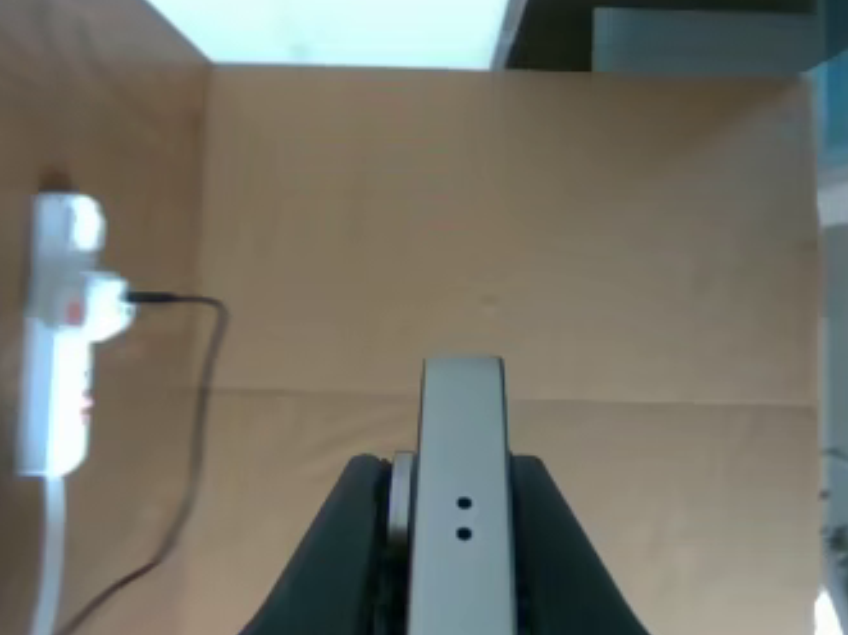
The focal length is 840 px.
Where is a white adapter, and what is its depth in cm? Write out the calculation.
Location: (80, 311)
Edge pixels: (68, 471), (88, 198)
Size in the image = √((88 - 68)² + (471 - 198)²) = 274 px
True size ≈ 20.8 cm
Distance = focal length · true size / size in the image = 840 · 20.8 / 274 = 63.8 cm
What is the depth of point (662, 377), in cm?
101.1
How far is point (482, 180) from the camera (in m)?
1.04
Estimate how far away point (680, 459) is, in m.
1.00
